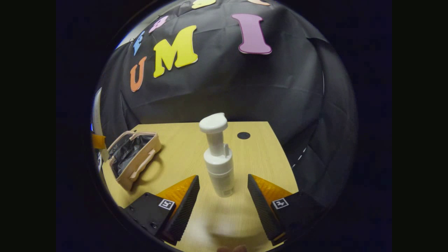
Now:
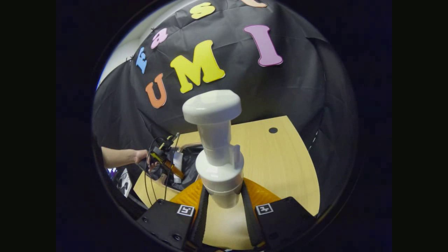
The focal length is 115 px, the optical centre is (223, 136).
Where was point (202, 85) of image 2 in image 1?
[173, 70]
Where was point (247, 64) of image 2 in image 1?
[225, 50]
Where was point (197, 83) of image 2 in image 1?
[169, 67]
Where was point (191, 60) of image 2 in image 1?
[171, 43]
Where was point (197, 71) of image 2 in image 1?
[173, 54]
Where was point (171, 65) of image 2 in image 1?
[154, 48]
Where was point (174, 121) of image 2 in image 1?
[143, 108]
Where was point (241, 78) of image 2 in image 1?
[213, 64]
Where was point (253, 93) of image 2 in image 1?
[226, 83]
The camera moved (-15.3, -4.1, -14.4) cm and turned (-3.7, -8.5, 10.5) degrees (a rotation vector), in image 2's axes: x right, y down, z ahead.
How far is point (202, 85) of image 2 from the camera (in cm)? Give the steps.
Match in image 1: (173, 70)
Lens distortion: too large to triangulate
Depth ≈ 66.1 cm
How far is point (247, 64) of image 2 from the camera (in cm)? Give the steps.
Match in image 1: (225, 50)
Lens distortion: too large to triangulate
Depth ≈ 51.7 cm
